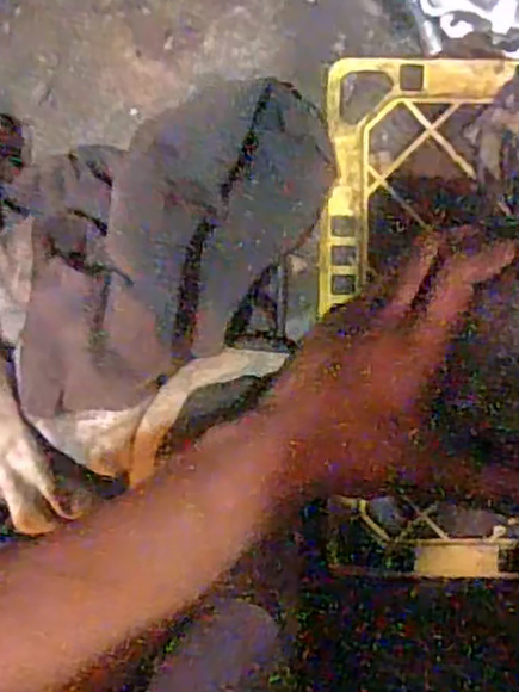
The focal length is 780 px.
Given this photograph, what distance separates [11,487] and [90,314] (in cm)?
10.6

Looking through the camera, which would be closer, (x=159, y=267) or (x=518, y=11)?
(x=518, y=11)

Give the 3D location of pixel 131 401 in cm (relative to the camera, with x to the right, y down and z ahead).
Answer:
(-7.7, 3.4, 47.5)

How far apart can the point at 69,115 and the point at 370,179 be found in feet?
0.63

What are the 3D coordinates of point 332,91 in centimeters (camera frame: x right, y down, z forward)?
(4.4, -15.5, 47.7)

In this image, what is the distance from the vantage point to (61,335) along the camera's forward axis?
43.0cm

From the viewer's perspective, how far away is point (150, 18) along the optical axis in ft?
1.61

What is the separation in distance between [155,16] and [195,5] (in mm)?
25

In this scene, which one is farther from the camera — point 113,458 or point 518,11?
point 113,458

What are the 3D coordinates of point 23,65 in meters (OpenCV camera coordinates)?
(-0.147, -0.175, 0.499)

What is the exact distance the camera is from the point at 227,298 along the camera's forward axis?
18.65 inches

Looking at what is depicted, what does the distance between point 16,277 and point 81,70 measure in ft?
0.50

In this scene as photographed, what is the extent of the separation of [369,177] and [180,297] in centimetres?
13.9

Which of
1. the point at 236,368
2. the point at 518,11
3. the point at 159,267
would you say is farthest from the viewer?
the point at 236,368

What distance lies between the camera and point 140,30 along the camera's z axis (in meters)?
0.49

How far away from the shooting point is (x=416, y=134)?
1.566 feet

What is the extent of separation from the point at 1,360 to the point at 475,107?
0.31m

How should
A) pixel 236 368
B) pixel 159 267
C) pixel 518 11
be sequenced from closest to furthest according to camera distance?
pixel 518 11 → pixel 159 267 → pixel 236 368

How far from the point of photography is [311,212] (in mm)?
482

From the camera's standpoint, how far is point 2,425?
1.389 feet

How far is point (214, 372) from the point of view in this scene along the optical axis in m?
0.49

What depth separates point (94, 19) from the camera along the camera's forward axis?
0.49 metres

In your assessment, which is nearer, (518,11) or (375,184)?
(518,11)
